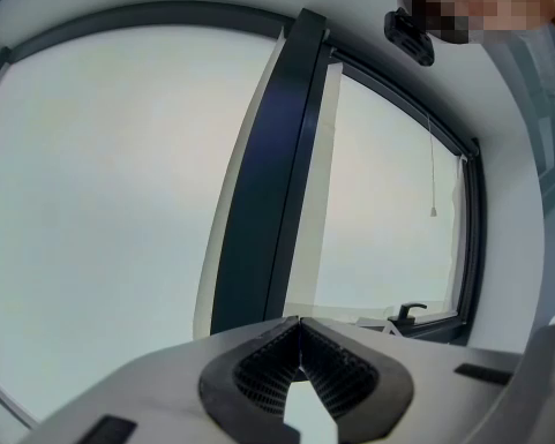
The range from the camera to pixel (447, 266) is 49.1 centimetres.
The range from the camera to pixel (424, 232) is 46.3 centimetres.
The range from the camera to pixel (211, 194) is 32.8 centimetres.
